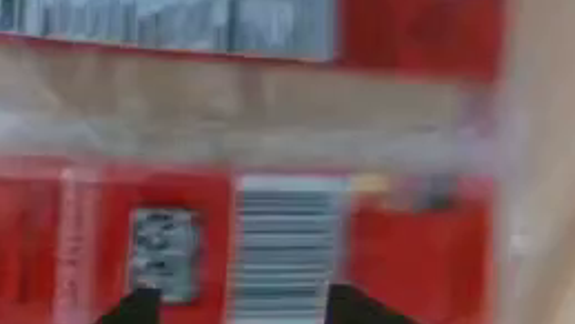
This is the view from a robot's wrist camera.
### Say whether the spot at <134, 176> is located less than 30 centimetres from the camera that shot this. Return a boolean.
True

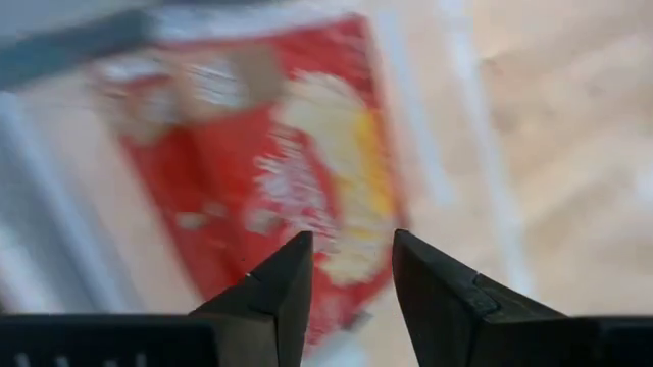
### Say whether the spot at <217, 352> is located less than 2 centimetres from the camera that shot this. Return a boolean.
False

